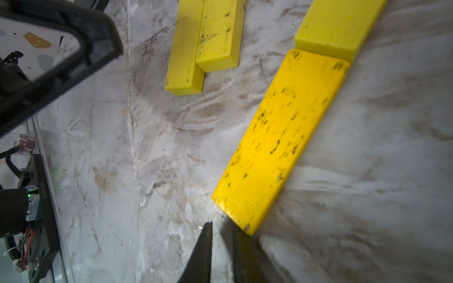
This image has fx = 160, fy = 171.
[request] Sideways move to line up with the deep-yellow block seen at (281, 141), please. Tell me briefly.
[reply] Roughly 2.9 cm right.
[request] Along the approach direction, how far is the deep-yellow block seen at (281, 141) past the fingertips? Tell me briefly.
[reply] Still 0.8 cm.
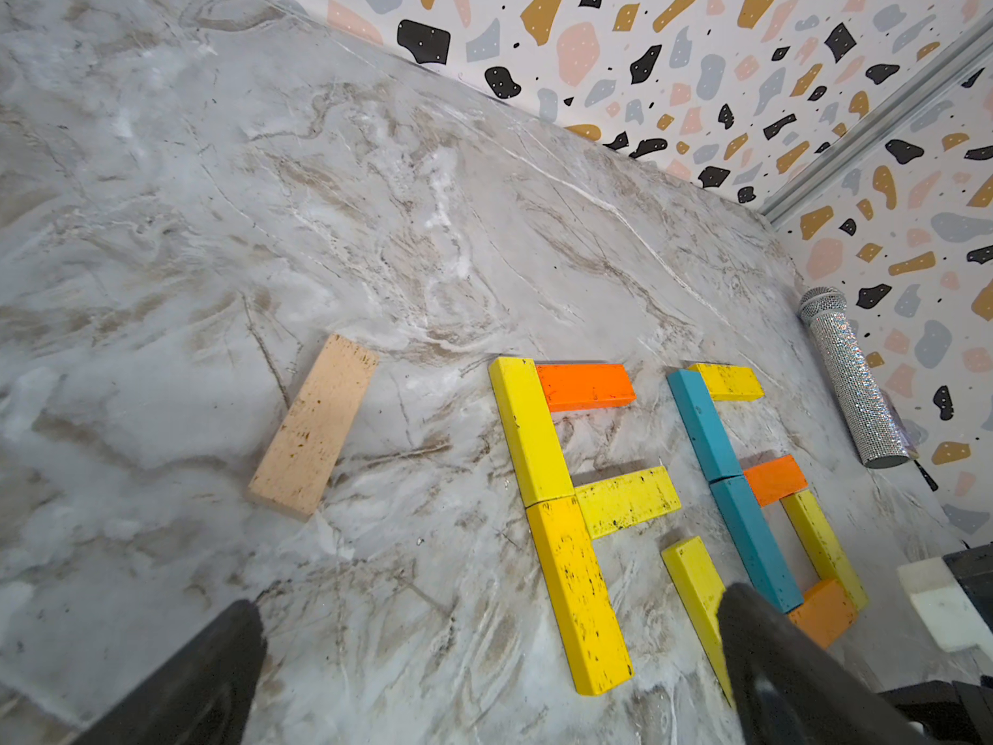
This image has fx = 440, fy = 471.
[request] Sideways move to line up with the yellow side block seen at (820, 545), please. Tell me briefly.
[reply] Roughly 28.5 cm right.
[request] Along the approach direction, how far is the orange top bar past the fingertips? Tell me briefly.
[reply] Still 21.3 cm.
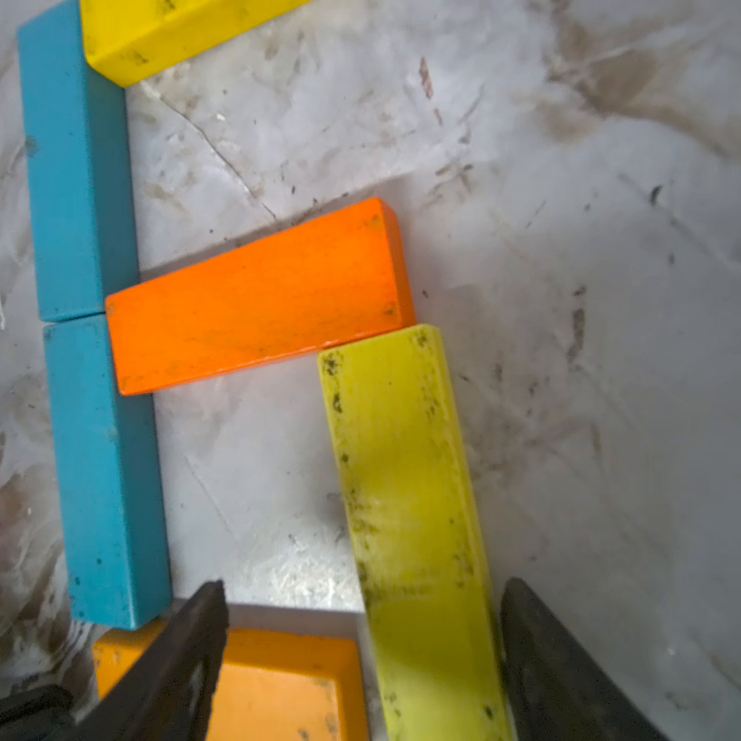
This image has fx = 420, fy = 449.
[request] Sideways move to line up with the yellow-green block seen at (401, 462), please. Tell me briefly.
[reply] Roughly 0.8 cm right.
[request] Along the approach direction, how far is the orange block seen at (260, 301) past the fingertips? Tell me briefly.
[reply] Still 3.8 cm.
